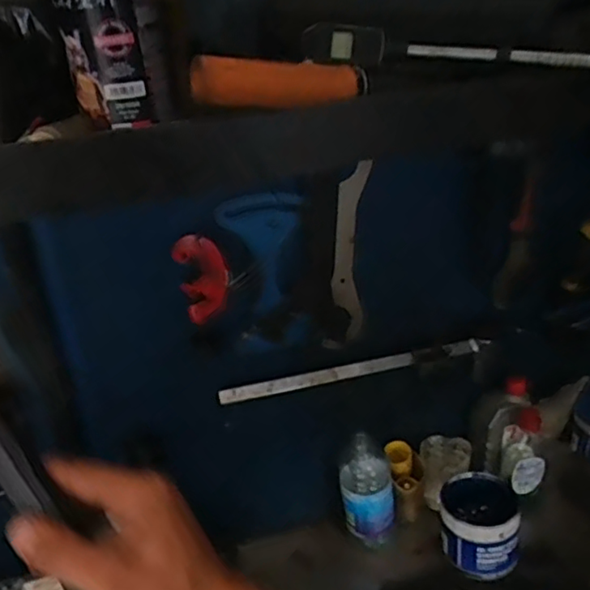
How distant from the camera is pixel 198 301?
692 mm

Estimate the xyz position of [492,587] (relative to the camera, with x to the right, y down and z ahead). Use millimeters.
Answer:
(243, 361, 751)

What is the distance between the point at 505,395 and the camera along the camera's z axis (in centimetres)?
88.2

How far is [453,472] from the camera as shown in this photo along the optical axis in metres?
0.862

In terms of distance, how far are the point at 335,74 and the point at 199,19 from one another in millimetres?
311

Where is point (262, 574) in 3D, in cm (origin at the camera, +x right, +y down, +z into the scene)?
(-4.4, 37.7, 82.3)

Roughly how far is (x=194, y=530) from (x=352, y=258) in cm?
45.7

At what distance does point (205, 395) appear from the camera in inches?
29.63

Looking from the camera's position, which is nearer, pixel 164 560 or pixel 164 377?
pixel 164 560

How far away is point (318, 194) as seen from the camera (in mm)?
677

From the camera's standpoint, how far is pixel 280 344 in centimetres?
75.9

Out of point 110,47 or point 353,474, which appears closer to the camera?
point 110,47

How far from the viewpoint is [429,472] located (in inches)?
34.91

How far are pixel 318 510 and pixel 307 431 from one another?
0.458ft

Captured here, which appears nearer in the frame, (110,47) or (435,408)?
(110,47)

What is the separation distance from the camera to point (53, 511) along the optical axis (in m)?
0.351

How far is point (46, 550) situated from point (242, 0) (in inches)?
22.95

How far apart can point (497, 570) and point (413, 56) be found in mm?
627

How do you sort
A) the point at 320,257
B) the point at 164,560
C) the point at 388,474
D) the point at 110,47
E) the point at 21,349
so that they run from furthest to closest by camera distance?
the point at 388,474 → the point at 320,257 → the point at 21,349 → the point at 110,47 → the point at 164,560

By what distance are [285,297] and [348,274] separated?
0.294ft

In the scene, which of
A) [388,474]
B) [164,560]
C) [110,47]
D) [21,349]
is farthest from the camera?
[388,474]

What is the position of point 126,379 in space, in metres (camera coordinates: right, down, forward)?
(-0.198, 0.099, 0.716)

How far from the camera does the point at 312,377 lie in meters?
0.780
